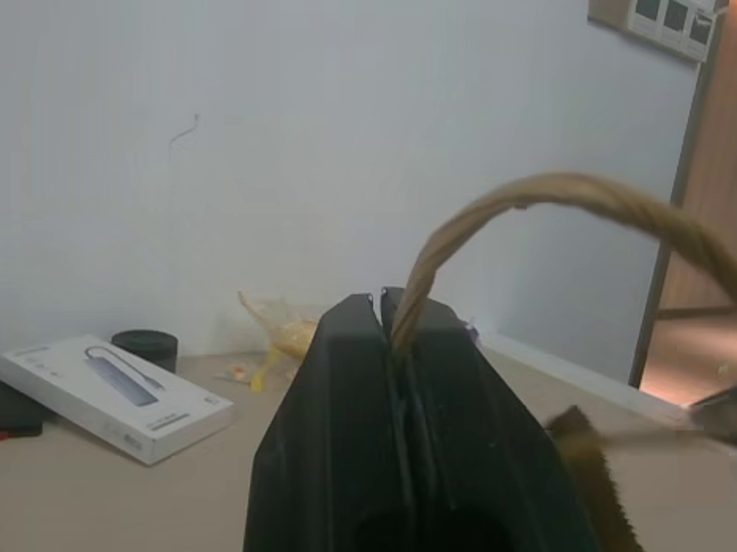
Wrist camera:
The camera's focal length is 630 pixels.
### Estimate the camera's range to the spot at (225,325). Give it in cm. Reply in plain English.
The spot at (225,325) has a depth from the camera of 70.3 cm.

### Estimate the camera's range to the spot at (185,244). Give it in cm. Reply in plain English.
The spot at (185,244) has a depth from the camera of 65.6 cm.

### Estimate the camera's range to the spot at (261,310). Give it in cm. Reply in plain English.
The spot at (261,310) has a depth from the camera of 66.7 cm.

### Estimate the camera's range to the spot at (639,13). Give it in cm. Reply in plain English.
The spot at (639,13) has a depth from the camera of 106.7 cm.

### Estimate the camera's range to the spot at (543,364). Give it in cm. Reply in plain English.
The spot at (543,364) has a depth from the camera of 86.6 cm.

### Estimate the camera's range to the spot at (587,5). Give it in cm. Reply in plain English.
The spot at (587,5) has a depth from the camera of 96.8 cm.

